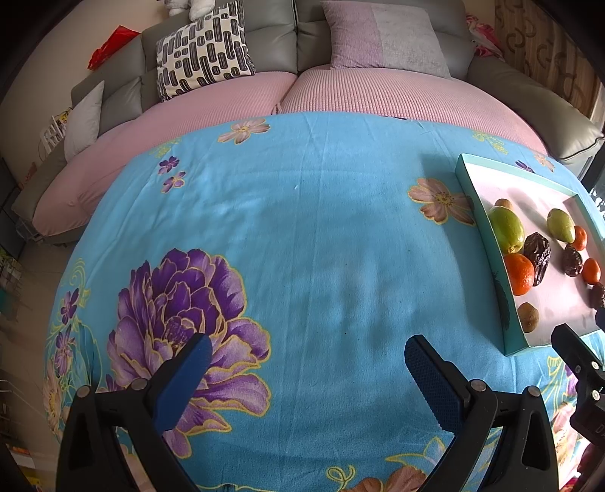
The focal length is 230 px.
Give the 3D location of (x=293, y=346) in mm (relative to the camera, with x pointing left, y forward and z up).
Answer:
(9, 160, -57)

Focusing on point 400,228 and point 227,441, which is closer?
point 227,441

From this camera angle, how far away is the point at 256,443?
124mm

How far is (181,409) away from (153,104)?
1240 millimetres

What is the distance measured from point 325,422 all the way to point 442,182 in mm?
274

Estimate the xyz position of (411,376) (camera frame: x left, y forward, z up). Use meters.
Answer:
(-0.074, 0.139, -0.077)

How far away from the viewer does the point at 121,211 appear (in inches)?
10.39

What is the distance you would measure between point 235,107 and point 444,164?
0.458 meters

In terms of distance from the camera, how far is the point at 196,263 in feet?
0.667

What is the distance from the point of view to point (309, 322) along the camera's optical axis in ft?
0.548

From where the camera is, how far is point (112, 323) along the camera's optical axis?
0.176m

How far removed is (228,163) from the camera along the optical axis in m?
0.283

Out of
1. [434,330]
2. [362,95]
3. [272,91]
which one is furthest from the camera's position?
[272,91]

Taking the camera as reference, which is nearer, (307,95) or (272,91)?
(307,95)

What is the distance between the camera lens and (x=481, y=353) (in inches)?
5.35

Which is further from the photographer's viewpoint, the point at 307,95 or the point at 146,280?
the point at 307,95

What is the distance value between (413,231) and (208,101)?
2.024 feet

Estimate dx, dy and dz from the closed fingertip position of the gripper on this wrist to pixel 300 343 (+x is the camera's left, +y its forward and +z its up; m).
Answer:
(0.004, 0.030, -0.020)

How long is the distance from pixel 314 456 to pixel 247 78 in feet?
2.971

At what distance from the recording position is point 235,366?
155mm

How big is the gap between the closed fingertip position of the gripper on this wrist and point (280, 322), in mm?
44

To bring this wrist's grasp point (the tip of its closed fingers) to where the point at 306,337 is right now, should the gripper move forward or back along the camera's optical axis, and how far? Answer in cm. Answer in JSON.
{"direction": "forward", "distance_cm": 3.1}

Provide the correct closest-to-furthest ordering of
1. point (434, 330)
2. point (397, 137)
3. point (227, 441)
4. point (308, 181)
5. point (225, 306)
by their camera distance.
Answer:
1. point (227, 441)
2. point (434, 330)
3. point (225, 306)
4. point (308, 181)
5. point (397, 137)

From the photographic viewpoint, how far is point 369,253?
0.192 m

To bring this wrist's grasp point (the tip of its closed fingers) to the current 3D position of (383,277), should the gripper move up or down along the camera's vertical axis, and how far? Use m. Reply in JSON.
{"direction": "up", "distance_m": 0.026}

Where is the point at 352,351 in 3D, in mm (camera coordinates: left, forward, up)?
(-33, 154, -59)

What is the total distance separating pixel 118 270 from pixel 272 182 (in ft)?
0.700
